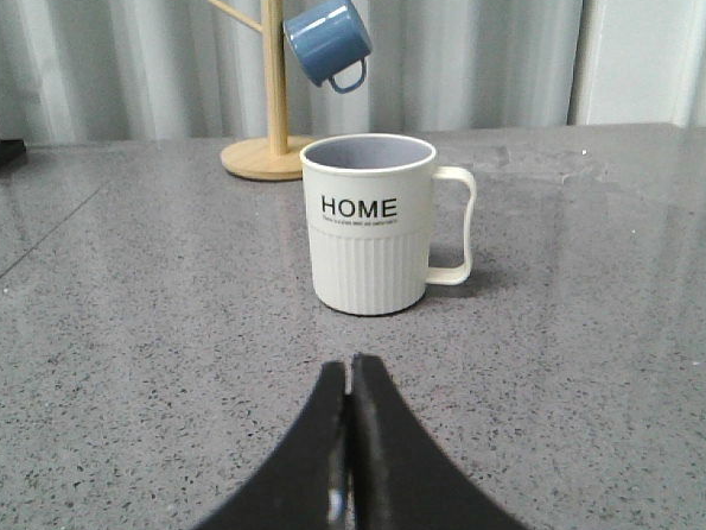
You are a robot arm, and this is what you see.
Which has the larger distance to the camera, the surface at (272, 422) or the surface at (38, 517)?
the surface at (272, 422)
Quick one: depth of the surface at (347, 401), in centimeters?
around 9.5 cm
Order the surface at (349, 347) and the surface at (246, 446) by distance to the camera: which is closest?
the surface at (246, 446)
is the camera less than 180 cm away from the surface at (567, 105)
yes
